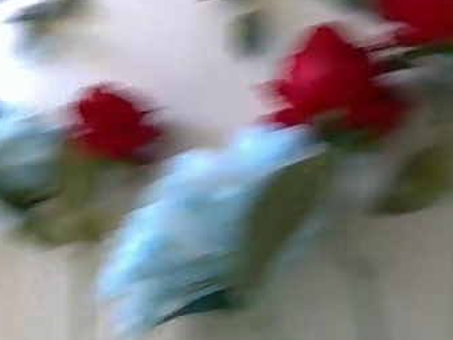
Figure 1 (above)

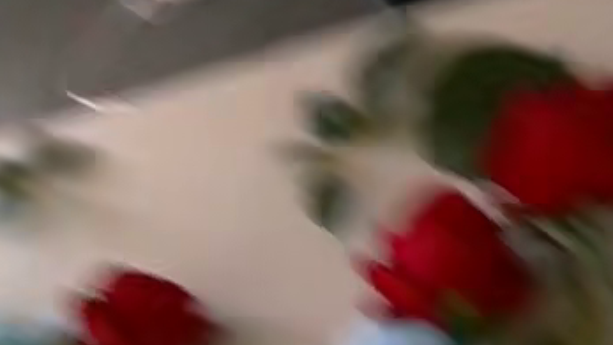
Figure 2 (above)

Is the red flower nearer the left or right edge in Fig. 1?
Left.
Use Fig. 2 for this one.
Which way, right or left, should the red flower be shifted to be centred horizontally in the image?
Right.
